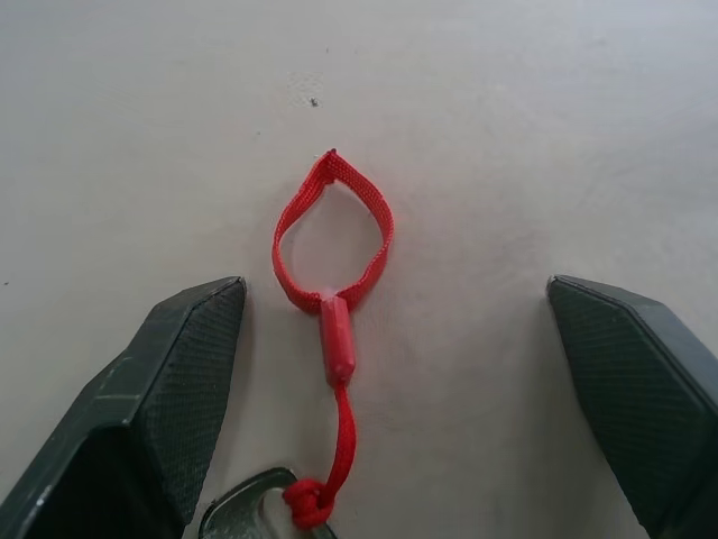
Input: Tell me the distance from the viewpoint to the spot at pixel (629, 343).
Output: 2.8 in
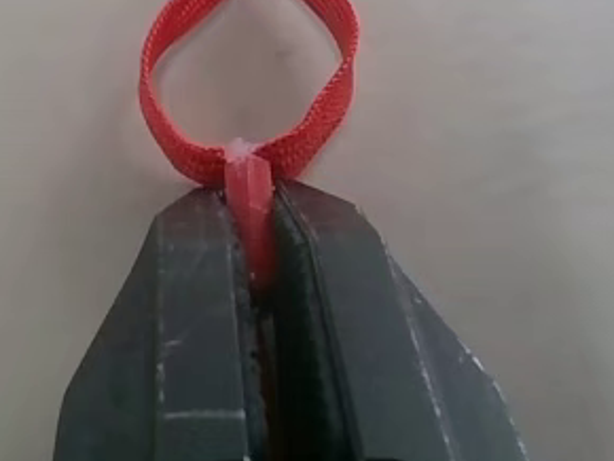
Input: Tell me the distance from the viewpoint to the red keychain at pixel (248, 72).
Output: 4.6 in
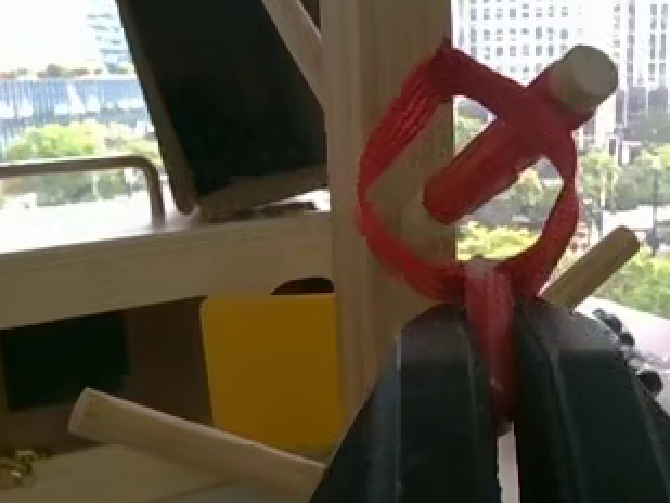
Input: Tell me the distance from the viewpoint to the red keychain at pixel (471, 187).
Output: 4.1 in
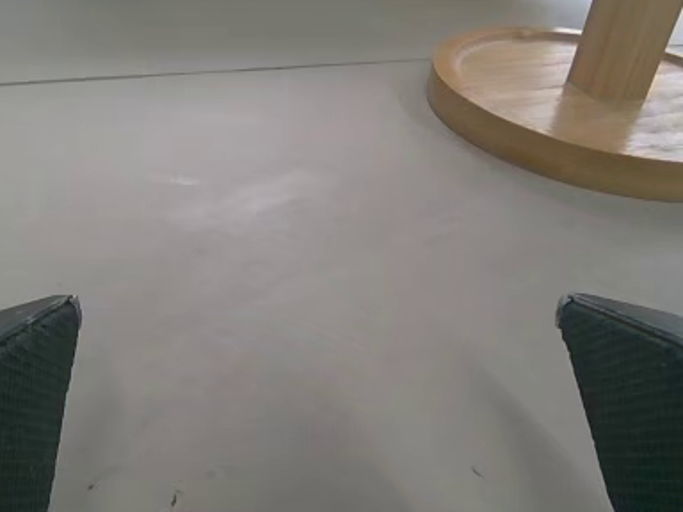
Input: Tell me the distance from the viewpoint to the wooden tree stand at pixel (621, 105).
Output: 9.8 in
